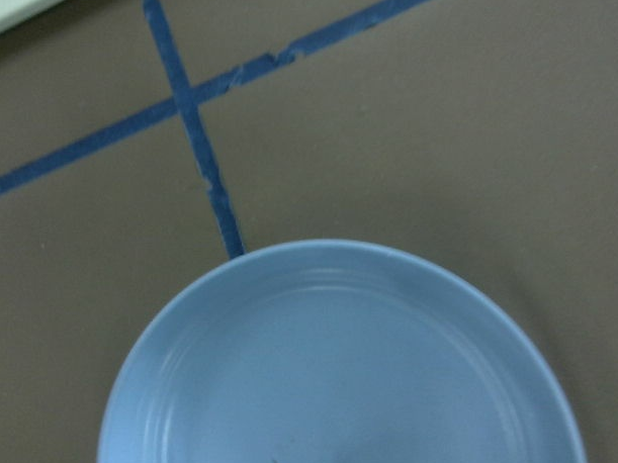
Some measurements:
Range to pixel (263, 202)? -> The distance from the camera to pixel (263, 202) comes out to 226 mm.
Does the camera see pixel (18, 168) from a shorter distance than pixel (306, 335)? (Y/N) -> N
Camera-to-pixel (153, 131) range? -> The depth of pixel (153, 131) is 237 mm.
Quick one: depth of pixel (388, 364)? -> The camera is separated from pixel (388, 364) by 208 mm.
